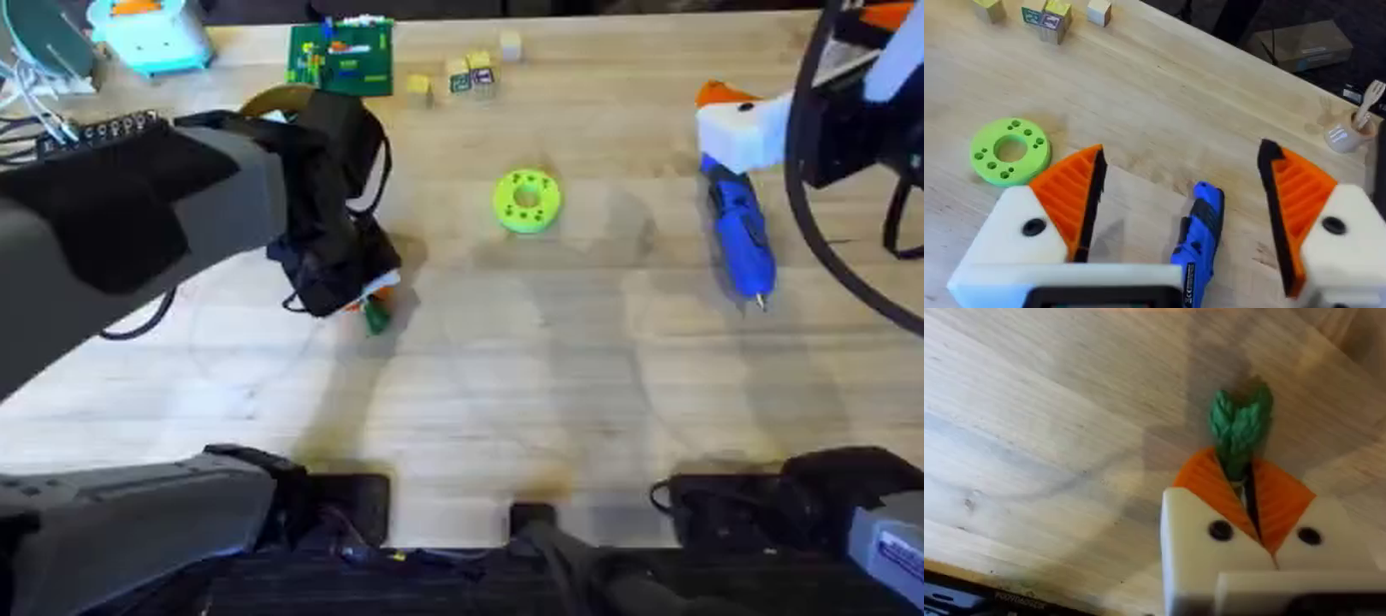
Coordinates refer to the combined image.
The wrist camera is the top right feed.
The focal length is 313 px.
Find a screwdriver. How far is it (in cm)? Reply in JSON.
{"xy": [1196, 235], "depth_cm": 38.1}
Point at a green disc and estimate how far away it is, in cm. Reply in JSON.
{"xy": [1010, 152], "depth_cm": 39.5}
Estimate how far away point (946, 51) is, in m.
0.434
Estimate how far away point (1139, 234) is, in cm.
40.0
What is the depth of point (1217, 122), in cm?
50.8
